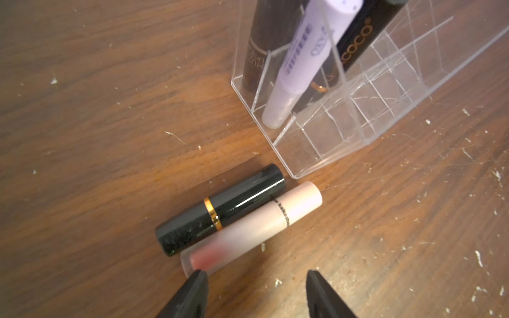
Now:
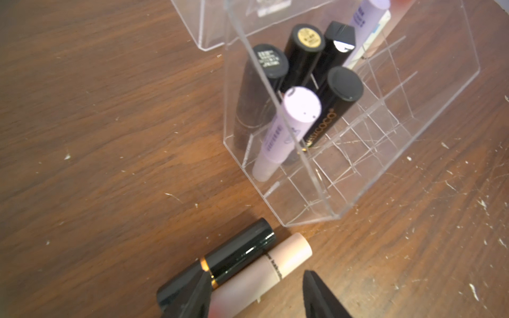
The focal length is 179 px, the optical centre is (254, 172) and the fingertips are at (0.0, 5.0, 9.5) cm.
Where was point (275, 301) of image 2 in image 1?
[280, 252]
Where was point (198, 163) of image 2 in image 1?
[203, 103]
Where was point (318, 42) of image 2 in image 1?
out of view
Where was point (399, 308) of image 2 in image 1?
[404, 267]
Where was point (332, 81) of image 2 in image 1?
out of view
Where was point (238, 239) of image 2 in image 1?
[245, 183]
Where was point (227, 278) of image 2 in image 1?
[232, 221]
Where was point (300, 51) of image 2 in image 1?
out of view
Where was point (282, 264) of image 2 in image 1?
[291, 211]
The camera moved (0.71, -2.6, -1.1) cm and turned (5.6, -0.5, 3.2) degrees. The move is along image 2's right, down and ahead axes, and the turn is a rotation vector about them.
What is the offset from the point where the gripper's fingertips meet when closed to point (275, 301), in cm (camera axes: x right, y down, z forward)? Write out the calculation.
Same point in image 1: (280, 252)
Lens distortion: small, but non-square pixels can throw off triangulation
Depth ≈ 12.9 cm
Right of the camera ≈ 1.5 cm
Down from the camera ≈ 8.7 cm
From the fingertips = (right, down, depth) - fingertips = (1.5, 8.7, 12.9) - (0.0, 5.0, 9.5) = (1.5, 3.7, 3.4) cm
Between the fingers? no
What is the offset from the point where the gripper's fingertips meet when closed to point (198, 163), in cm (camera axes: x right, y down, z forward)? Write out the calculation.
Same point in image 1: (203, 103)
Lens distortion: small, but non-square pixels can throw off triangulation
Depth ≈ 15.2 cm
Right of the camera = (x - centre x) × depth / focal length = (198 - 254) × 15.2 / 179 = -4.8 cm
Down from the camera = (y - centre y) × depth / focal length = (163 - 172) × 15.2 / 179 = -0.8 cm
From the fingertips = (right, down, depth) - fingertips = (-4.8, -0.8, 15.2) - (0.0, 5.0, 9.5) = (-4.8, -5.8, 5.7) cm
Between the fingers? no
